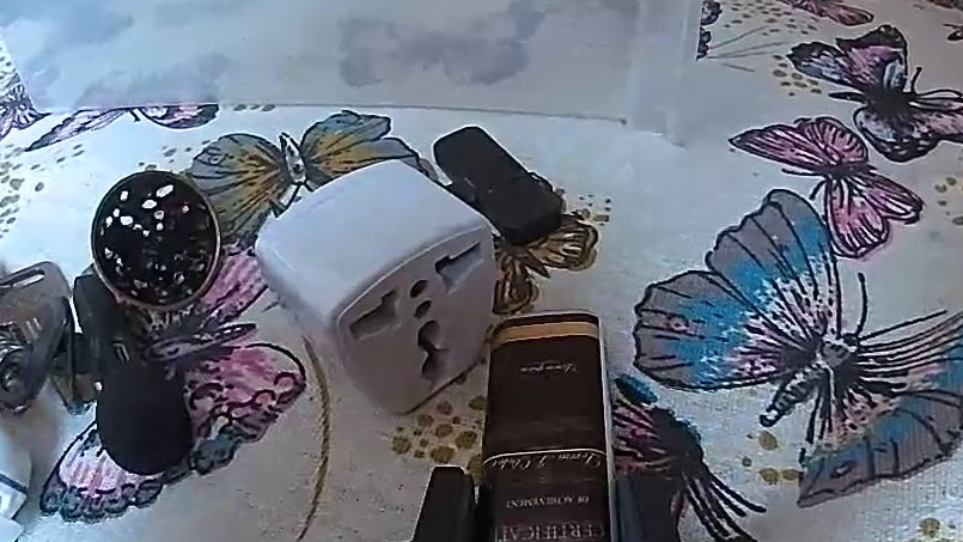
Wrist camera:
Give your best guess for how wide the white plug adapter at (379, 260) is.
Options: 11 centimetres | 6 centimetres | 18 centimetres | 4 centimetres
4 centimetres

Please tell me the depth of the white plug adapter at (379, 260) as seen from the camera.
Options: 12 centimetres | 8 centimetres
12 centimetres

